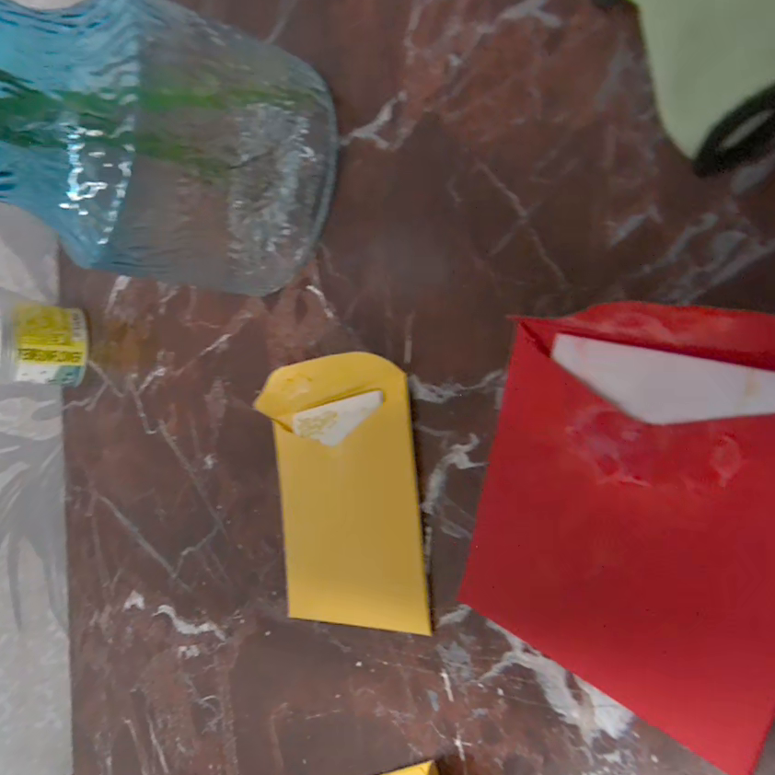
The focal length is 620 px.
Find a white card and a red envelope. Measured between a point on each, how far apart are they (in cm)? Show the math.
White card: pixel (658, 387), depth ~ 19.5 cm
Red envelope: pixel (658, 539), depth ~ 19.6 cm
Offset across the image ~ 4.5 cm
Depth offset = 19.6 - 19.5 = 0.1 cm
Total distance = sqrt(offset across the image**2 + depth offset**2) = sqrt(4.5**2 + 0.1**2) = 4.5 cm
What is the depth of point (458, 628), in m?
0.267
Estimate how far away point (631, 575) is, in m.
0.204
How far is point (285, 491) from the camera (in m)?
0.366
